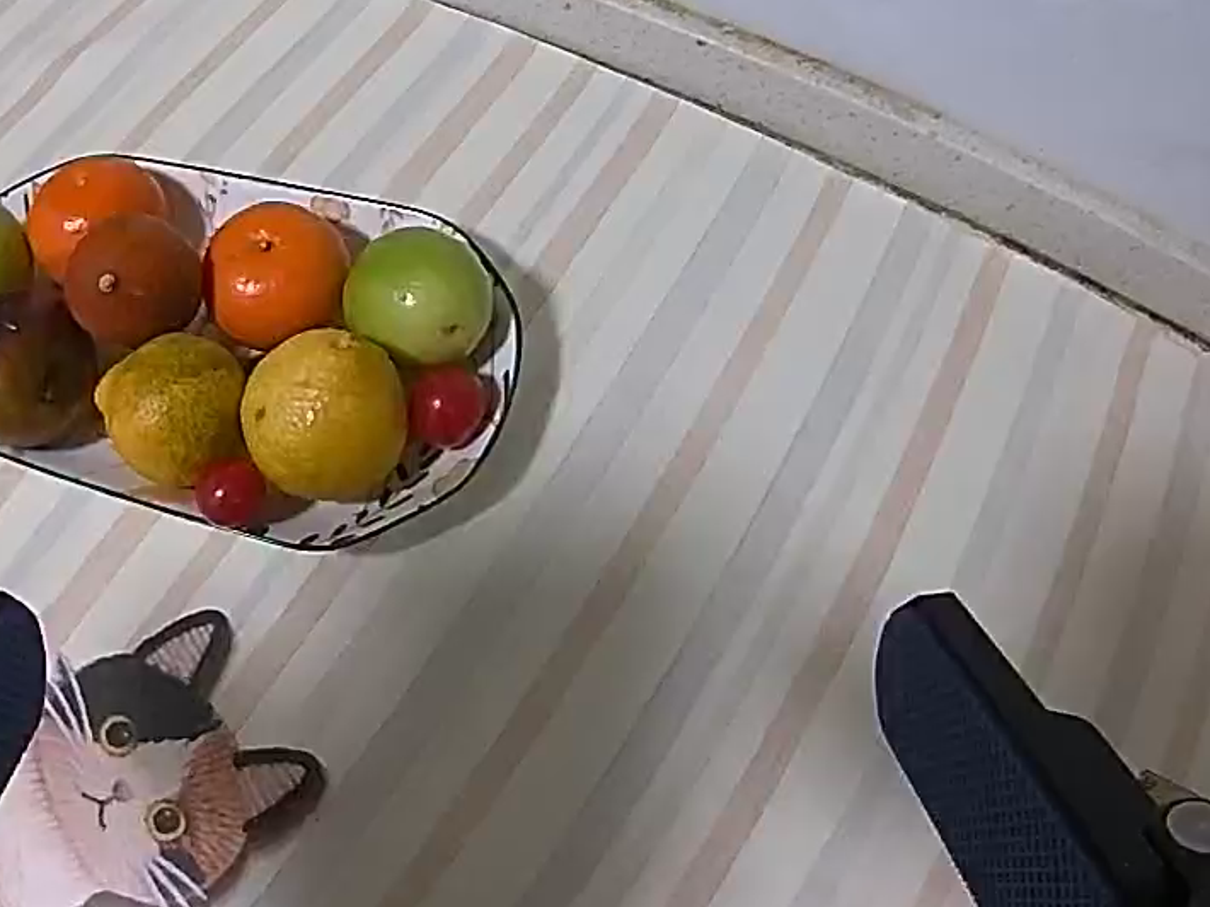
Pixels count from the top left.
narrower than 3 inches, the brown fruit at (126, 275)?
yes
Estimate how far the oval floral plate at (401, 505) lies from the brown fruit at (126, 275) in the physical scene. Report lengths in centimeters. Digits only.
13.5
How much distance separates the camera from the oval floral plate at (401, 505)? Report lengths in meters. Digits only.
0.388
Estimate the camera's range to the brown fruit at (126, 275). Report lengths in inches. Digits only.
15.3
